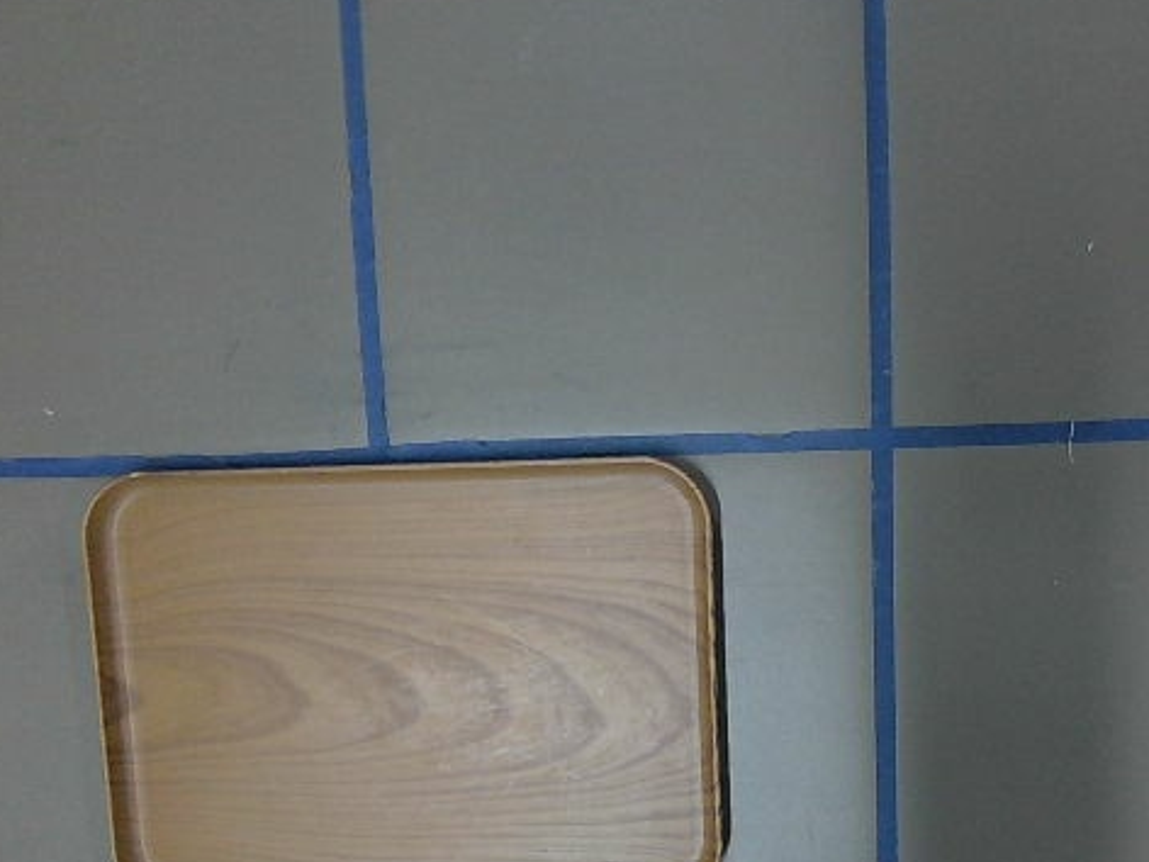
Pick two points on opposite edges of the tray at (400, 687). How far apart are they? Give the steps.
Actual size ≈ 30.9 cm
Edges: (102, 698), (716, 680)
Apparent size = √((716 − 102)² + (698 − 680)²) = 614 px
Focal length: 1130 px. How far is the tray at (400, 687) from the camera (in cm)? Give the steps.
Depth = focal length × actual size ÷ apparent size = 1130 × 30.9 ÷ 614 = 56.9 cm
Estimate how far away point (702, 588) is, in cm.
54.2
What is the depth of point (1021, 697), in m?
0.540
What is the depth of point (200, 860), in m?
0.574
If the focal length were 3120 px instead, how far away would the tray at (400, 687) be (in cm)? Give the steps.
Depth = focal length × actual size ÷ apparent size = 3120 × 30.9 ÷ 614 = 157.0 cm
